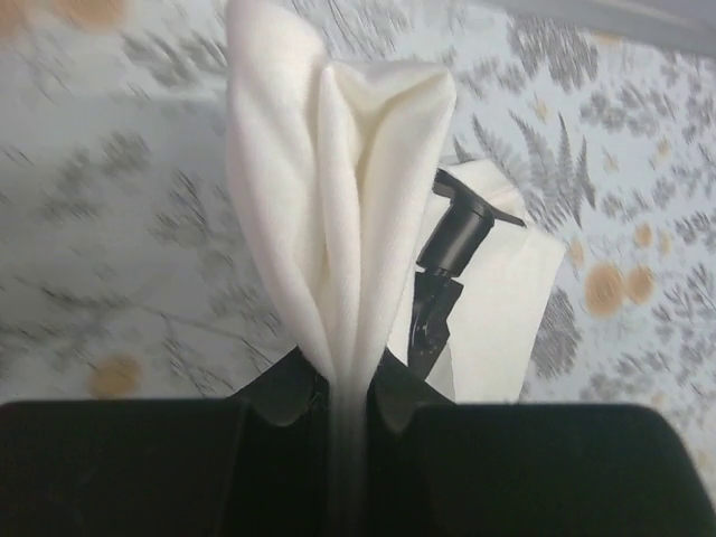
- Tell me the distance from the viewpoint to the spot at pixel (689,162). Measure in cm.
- 34.9 cm
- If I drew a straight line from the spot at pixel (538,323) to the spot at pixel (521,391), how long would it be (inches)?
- 2.1 in
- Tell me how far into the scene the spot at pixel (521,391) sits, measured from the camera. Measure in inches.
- 11.6 in
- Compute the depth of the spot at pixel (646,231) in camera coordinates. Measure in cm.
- 33.4 cm
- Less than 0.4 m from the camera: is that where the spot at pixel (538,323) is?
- yes
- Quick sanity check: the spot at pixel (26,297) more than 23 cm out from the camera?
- no
